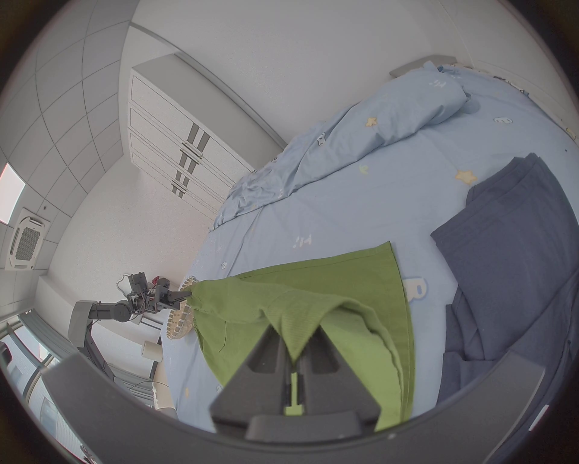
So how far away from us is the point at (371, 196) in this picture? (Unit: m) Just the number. 0.281
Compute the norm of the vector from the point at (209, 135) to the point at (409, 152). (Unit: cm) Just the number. 134.1
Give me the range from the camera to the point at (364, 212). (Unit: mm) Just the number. 275
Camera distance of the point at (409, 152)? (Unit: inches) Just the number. 10.3
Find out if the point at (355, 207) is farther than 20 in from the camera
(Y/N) N
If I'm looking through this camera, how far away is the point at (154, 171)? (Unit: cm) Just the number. 165.6
